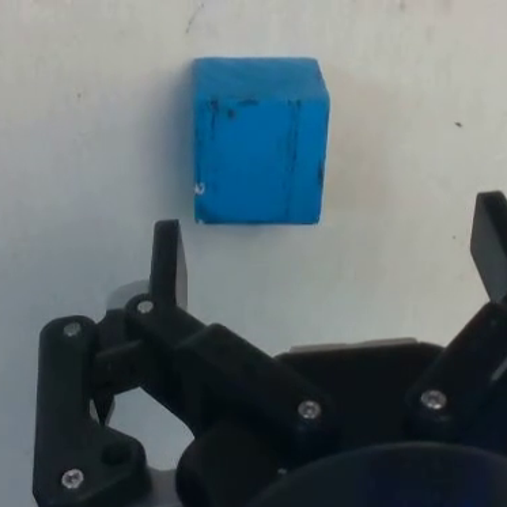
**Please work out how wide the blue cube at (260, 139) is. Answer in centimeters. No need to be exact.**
5

